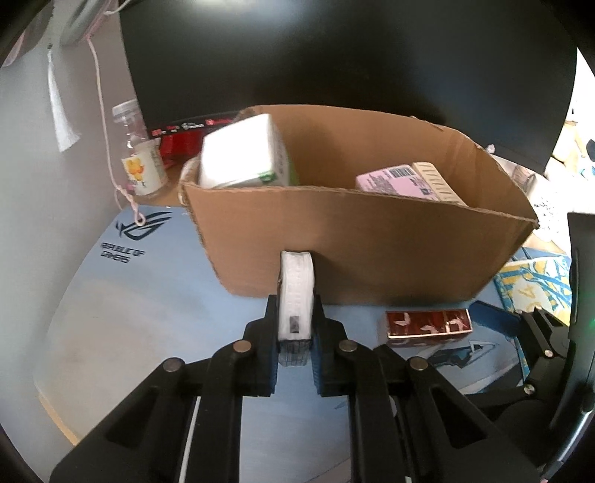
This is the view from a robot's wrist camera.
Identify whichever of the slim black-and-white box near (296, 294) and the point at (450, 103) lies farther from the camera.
The point at (450, 103)

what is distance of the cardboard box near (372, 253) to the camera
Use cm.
Approximately 11.8 centimetres

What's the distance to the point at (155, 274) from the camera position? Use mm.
Approximately 192 millimetres

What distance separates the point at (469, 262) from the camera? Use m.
Approximately 0.113 metres

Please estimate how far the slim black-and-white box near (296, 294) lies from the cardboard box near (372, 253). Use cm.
Approximately 4.7 centimetres

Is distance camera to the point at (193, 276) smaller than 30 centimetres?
Yes

